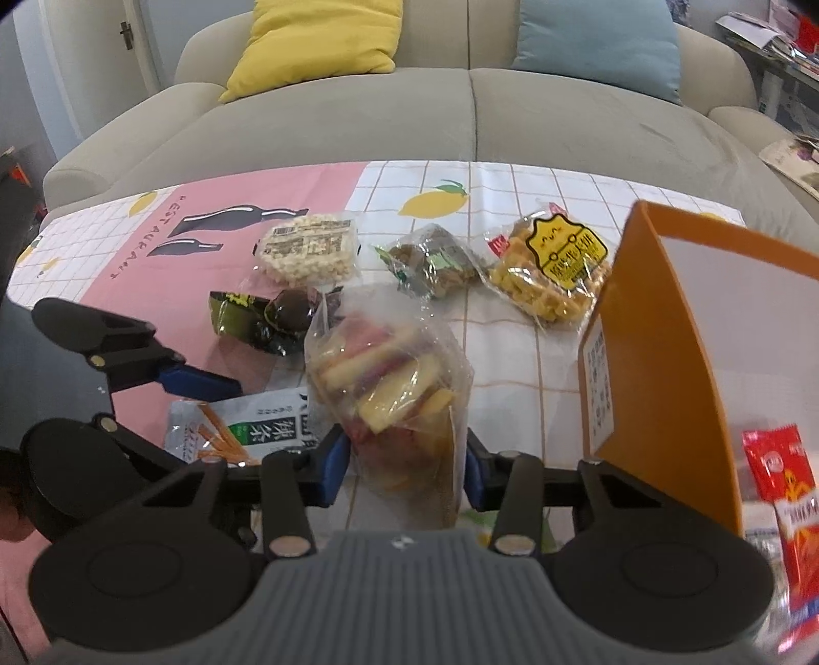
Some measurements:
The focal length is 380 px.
If the waffle bag located at column 556, row 266 were slid sideways to the nearer side edge of the photo, which edge would it reach, left or right?

right

If your gaze crosses the photo side to side and lands on the dark wrapped snack later than the small nut packet located at column 435, row 261, which edge is it heading toward, left or right?

left

Starting at the small nut packet located at column 435, row 261 in the picture, which direction, left or right, leads horizontally to the puffed-grain cake?

left

Rotate the picture 90 degrees clockwise: which edge, bottom or top, is the dark wrapped snack now closer to?

top

When the orange box located at column 661, row 358 is dragged toward the photo's centre, which side of it leads, left or right?

left

